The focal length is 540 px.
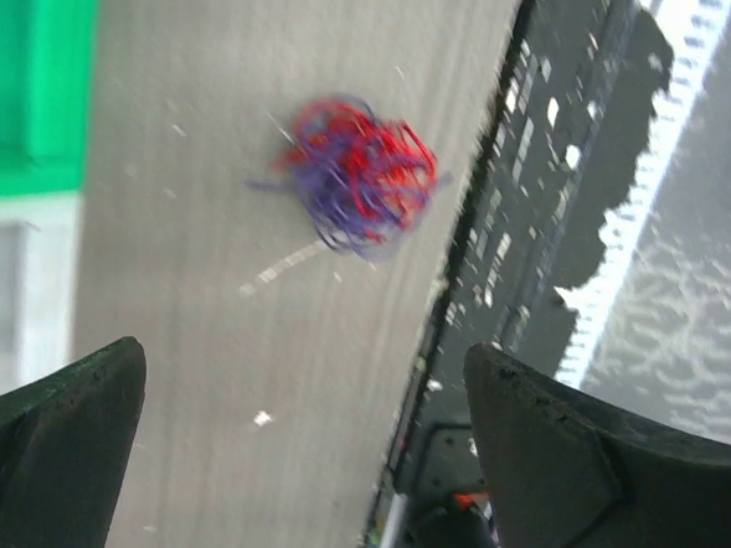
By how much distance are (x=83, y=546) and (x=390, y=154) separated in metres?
0.21

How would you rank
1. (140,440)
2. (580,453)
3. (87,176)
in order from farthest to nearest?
(140,440)
(87,176)
(580,453)

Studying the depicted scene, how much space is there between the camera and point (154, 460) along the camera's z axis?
35.2cm

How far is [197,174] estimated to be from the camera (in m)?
0.29

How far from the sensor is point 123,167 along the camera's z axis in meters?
0.28

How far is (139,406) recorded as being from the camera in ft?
0.45

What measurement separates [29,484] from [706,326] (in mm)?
486

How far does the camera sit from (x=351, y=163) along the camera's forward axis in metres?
0.27

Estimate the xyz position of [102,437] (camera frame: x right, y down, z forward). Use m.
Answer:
(-0.058, 0.036, 0.112)

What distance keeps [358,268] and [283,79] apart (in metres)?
0.12

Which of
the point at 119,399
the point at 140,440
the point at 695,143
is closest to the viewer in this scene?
the point at 119,399

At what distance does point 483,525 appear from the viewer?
0.42 meters

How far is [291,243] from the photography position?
32.1 cm

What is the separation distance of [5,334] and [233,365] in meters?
0.14

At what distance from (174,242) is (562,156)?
0.805 ft

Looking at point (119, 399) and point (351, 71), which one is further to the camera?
point (351, 71)

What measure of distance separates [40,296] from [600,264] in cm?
35.3

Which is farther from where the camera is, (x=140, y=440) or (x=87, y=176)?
(x=140, y=440)

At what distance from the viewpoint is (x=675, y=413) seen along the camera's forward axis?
0.48 m

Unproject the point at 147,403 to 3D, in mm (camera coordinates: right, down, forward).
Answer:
(-142, 84, 334)

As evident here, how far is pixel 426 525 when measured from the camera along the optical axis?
42.5 cm

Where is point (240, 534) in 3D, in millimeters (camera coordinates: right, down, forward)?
(-97, 201, 401)

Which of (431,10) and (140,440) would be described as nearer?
(431,10)
